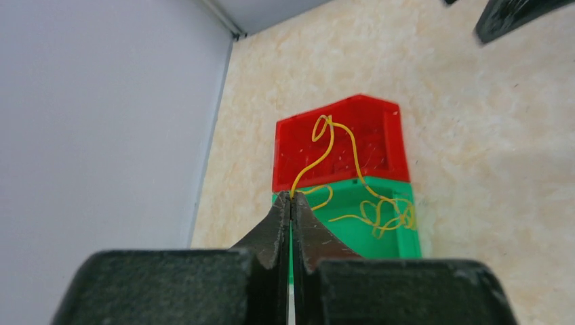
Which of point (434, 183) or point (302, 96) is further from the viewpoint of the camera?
point (302, 96)

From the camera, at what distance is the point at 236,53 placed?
745 mm

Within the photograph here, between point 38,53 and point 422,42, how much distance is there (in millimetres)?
591

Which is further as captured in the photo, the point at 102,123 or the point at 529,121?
the point at 102,123

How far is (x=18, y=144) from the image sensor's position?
40.5cm

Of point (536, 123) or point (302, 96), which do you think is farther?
point (302, 96)

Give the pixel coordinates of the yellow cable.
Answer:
[329,152]

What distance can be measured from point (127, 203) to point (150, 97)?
0.696ft

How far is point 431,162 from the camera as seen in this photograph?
39.3 centimetres

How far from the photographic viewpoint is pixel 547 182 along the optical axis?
319 millimetres

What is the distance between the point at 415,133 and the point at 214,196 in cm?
39.5

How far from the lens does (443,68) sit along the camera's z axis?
431 millimetres

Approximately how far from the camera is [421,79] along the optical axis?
0.444 meters

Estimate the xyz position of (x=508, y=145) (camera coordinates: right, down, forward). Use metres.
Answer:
(0.262, -0.020, 0.351)

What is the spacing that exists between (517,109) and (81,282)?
1.490 feet

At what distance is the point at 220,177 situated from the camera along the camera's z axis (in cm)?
60.8

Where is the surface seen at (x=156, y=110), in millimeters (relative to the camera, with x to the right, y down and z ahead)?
(-275, -106, 591)

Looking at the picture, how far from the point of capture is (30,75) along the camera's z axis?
425 mm
